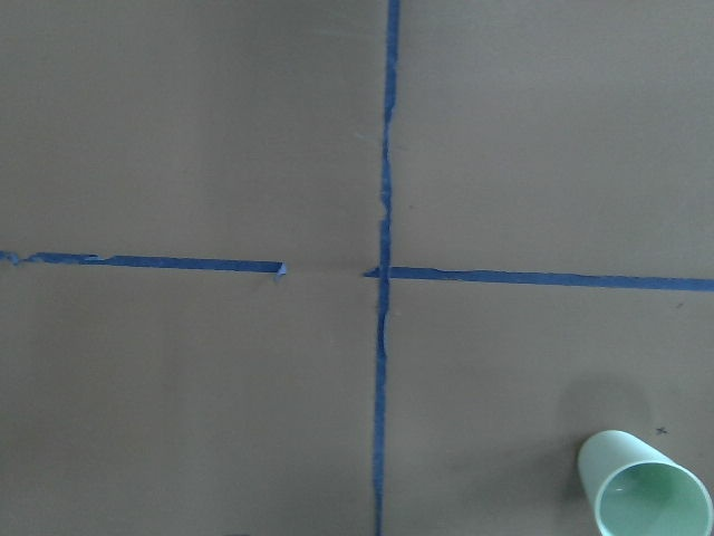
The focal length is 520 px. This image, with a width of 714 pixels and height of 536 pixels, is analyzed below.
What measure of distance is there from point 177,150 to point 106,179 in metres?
0.07

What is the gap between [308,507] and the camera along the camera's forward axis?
18.74 inches

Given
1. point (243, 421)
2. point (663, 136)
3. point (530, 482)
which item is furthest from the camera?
point (243, 421)

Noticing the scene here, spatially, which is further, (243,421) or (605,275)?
(243,421)

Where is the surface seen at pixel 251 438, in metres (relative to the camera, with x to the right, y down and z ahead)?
(-0.099, 0.160, 0.479)

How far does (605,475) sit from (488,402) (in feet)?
0.35

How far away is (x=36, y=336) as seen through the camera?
0.50 metres

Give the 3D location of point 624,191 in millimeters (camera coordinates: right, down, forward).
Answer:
(216, -61, 419)

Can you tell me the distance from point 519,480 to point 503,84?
1.107 feet

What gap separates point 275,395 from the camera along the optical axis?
47.3cm

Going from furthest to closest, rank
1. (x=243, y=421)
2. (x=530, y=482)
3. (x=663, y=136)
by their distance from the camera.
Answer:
(x=243, y=421) > (x=530, y=482) > (x=663, y=136)

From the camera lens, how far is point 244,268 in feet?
1.53

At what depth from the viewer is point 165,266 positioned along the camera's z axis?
0.48 meters

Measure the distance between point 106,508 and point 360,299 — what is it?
0.33 m

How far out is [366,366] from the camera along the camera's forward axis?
459 mm

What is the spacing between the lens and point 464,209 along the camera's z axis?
0.44 m

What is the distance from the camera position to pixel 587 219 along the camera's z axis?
1.392 feet

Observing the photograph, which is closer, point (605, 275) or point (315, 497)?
point (605, 275)

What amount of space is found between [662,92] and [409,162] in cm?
20.6

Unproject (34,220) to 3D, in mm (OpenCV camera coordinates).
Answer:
(-310, -44, 492)

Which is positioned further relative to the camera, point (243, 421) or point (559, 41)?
point (243, 421)

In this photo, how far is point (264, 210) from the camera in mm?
461

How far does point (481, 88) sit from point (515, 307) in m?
0.18
